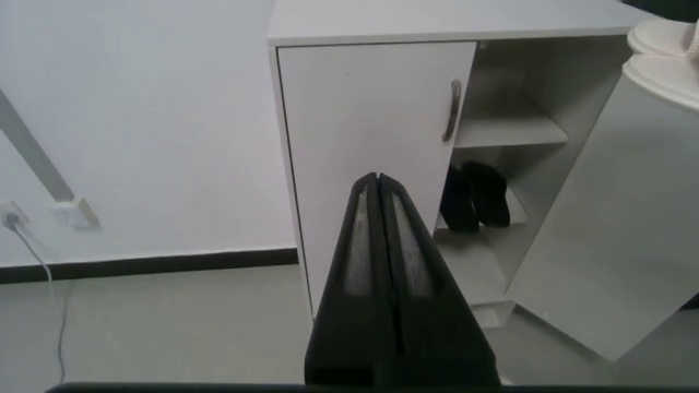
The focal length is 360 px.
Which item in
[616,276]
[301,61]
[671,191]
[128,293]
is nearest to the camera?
[301,61]

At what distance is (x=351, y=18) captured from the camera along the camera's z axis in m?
0.384

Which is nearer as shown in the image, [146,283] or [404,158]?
[404,158]

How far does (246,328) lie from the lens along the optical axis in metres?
0.842

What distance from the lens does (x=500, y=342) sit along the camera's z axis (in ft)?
2.722

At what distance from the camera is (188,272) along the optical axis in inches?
37.22

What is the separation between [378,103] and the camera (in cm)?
41.1

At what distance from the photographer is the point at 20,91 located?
1.993ft

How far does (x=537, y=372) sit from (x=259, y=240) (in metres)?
0.712

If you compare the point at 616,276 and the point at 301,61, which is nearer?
the point at 301,61

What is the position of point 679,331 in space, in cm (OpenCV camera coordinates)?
(80.7, 31.8, 86.3)

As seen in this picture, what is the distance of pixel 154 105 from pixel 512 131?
2.035 ft

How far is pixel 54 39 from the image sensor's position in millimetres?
561

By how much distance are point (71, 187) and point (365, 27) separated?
2.364 ft

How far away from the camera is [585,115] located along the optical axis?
0.516m

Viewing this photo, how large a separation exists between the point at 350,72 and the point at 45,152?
0.660 m

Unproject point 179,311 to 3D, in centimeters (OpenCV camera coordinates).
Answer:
(-41.0, 27.1, 87.0)

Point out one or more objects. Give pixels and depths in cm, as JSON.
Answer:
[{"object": "closed door", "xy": [371, 120], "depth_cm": 42.5}]
